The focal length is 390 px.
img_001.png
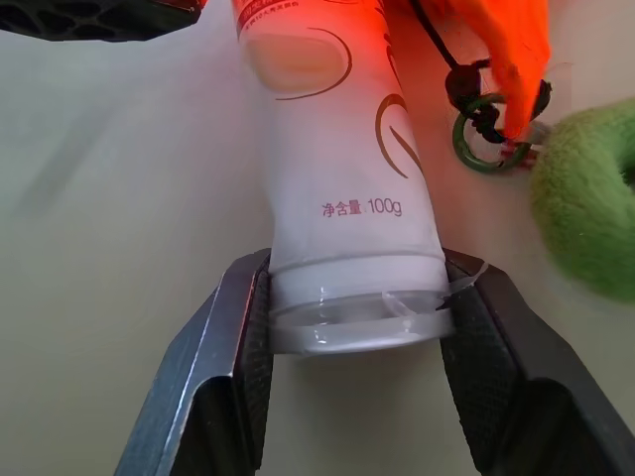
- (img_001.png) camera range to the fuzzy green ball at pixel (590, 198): 8.6 cm
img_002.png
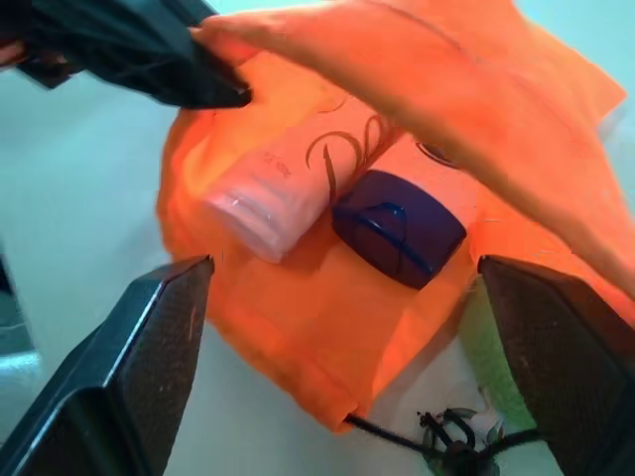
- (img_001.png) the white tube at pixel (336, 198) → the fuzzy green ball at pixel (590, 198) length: 5.7 cm
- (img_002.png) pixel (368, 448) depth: 13.1 cm
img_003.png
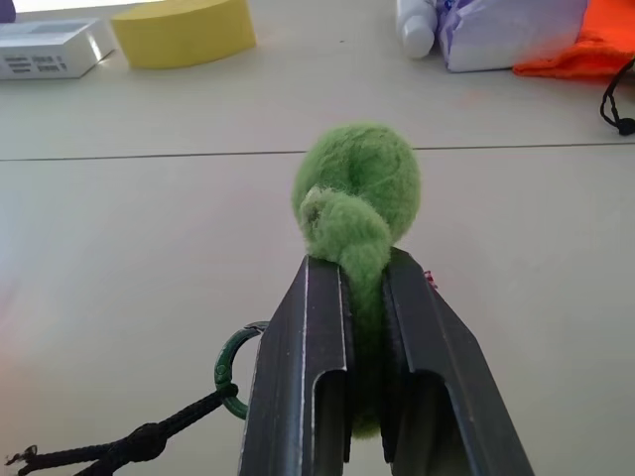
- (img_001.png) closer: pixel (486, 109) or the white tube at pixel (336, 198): the white tube at pixel (336, 198)
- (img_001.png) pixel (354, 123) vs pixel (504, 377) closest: pixel (504, 377)
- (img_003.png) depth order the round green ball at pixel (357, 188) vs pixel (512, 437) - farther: the round green ball at pixel (357, 188)
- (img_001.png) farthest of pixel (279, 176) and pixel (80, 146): pixel (80, 146)
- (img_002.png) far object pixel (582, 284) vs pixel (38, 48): pixel (38, 48)
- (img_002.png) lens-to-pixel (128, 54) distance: 9.6 cm
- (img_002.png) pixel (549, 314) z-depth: 7.2 cm
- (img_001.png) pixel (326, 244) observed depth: 7.7 cm
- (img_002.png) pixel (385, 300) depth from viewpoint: 15.1 cm
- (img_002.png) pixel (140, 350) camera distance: 6.2 cm
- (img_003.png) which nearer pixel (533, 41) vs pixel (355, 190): pixel (355, 190)
